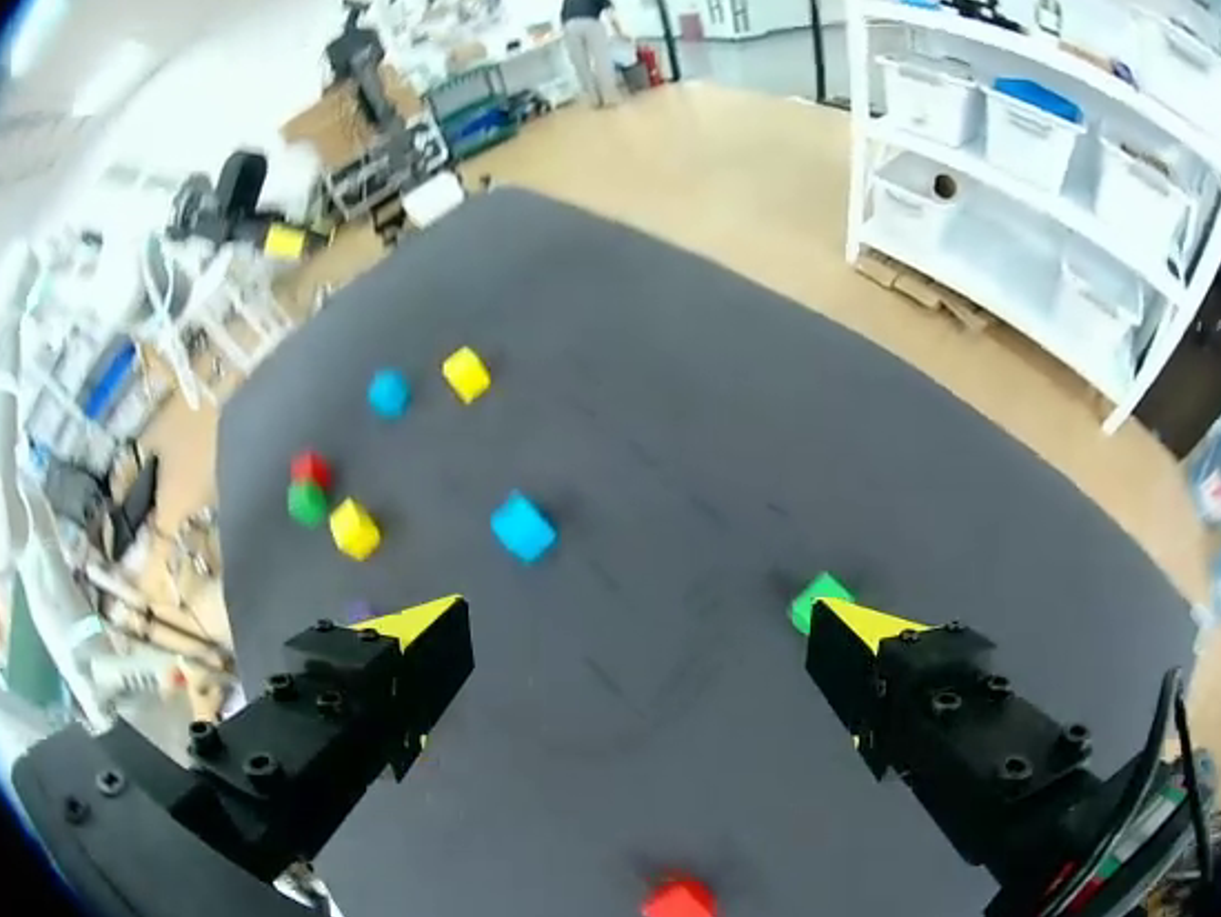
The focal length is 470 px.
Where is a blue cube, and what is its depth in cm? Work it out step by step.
Pixel: (520, 527)
Edges: (499, 506), (545, 551)
Apparent size = sqrt((545 - 499)^2 + (551 - 506)^2) = 64 px
Real size: about 4.5 cm
Depth = focal length * real size / apparent size = 470 * 4.5 / 64 = 33.0 cm
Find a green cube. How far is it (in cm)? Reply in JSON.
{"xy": [826, 578], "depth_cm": 25.3}
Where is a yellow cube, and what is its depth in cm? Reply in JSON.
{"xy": [354, 527], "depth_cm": 33.4}
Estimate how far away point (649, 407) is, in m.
0.385
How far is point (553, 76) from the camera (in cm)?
301.1
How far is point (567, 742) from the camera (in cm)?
24.8
